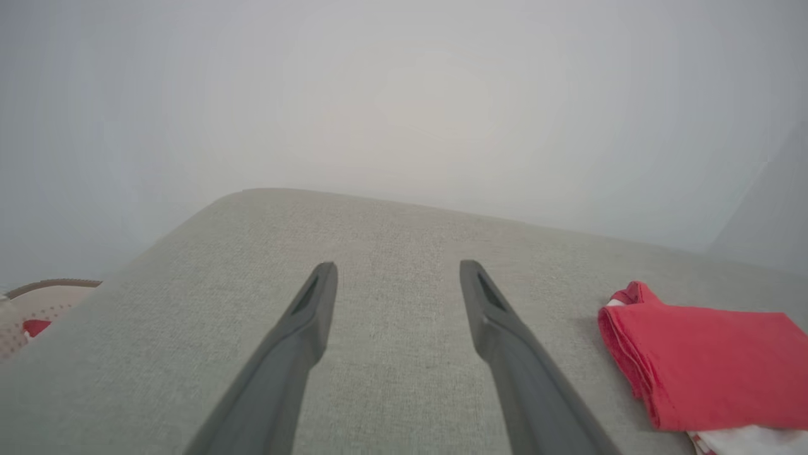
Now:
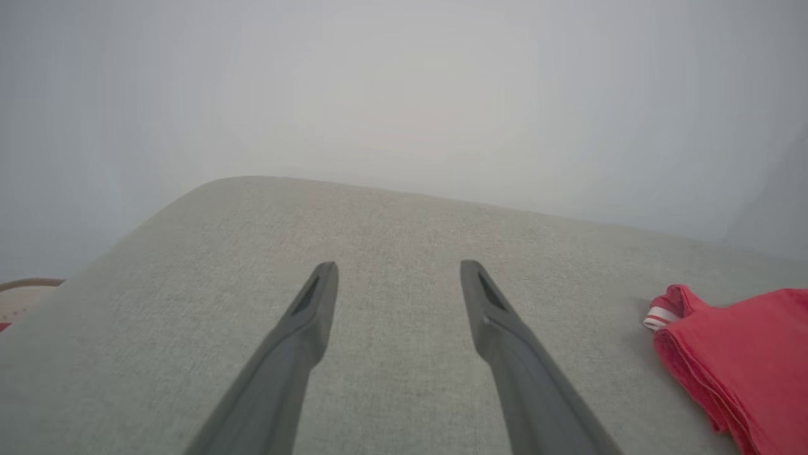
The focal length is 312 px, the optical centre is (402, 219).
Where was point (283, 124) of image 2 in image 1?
[300, 141]
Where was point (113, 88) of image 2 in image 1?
[145, 106]
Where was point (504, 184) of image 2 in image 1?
[503, 198]
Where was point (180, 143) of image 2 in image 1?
[204, 156]
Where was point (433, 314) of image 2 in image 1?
[439, 305]
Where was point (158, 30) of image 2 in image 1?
[191, 55]
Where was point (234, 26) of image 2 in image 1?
[260, 53]
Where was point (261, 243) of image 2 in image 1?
[287, 245]
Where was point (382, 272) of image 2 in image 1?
[394, 270]
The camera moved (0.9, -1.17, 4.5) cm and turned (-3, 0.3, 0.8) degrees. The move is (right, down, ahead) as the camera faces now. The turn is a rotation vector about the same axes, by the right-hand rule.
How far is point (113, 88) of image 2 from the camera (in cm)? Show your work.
Match in image 1: (145, 106)
Lens distortion: too large to triangulate
Depth by eye ≈ 55.7 cm
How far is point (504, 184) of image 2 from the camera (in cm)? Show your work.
Match in image 1: (503, 198)
Lens distortion: small
With the camera's turn undone = (503, 198) rotated by (3, -0.3, -0.8) degrees = (501, 180)
Parallax in y = 180 − 184 = -4 px, too small to triangulate
Depth by eye ≈ 61.5 cm
